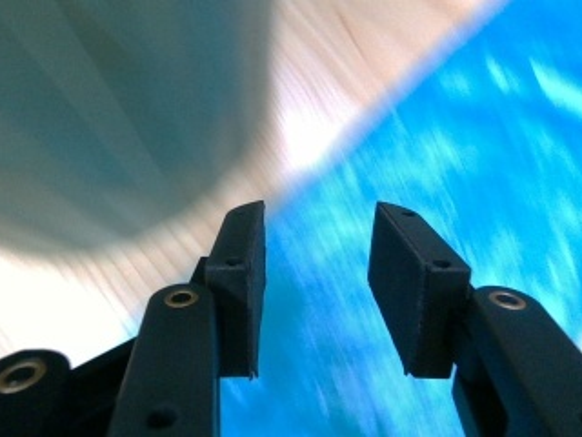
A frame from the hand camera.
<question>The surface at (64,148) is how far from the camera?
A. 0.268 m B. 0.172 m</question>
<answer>B</answer>
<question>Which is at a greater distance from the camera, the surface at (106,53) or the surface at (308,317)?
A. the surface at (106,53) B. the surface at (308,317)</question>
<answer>A</answer>
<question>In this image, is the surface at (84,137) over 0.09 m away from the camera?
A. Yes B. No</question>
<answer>A</answer>
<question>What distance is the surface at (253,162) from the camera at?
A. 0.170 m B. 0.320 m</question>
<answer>A</answer>
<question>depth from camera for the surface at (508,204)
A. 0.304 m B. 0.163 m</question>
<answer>B</answer>
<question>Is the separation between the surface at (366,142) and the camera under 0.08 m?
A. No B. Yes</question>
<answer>A</answer>
